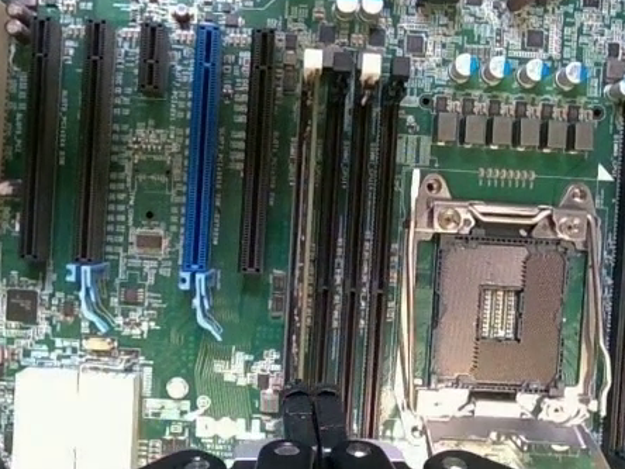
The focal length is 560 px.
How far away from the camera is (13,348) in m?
0.20

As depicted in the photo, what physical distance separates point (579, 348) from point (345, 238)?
100 mm

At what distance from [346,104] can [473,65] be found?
0.05 m

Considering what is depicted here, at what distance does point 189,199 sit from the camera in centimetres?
20.0

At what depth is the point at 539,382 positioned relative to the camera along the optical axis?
21.6cm

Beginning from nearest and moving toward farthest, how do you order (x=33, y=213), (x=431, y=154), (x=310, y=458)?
(x=310, y=458)
(x=33, y=213)
(x=431, y=154)

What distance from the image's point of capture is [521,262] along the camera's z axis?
0.22 meters

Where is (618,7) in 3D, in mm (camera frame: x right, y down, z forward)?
(117, -87, 223)

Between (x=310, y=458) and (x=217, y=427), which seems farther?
(x=217, y=427)

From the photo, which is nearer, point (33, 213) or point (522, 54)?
point (33, 213)

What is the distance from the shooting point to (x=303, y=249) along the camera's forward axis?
0.21 m

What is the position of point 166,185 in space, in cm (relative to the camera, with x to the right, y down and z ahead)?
(-5.5, -1.9, 20.8)

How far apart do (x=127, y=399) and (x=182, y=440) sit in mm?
28

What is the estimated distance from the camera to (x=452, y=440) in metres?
0.20

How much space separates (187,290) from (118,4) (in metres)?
0.11

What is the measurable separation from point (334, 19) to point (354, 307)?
0.360 feet

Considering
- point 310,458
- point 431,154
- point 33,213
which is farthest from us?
point 431,154

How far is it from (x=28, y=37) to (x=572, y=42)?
205 millimetres

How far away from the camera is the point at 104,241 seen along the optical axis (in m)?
0.20

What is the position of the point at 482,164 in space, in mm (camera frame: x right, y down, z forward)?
(64, -27, 217)

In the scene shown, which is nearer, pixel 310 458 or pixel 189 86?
pixel 310 458

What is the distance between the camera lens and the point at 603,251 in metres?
0.22

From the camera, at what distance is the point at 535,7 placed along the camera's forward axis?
220 mm
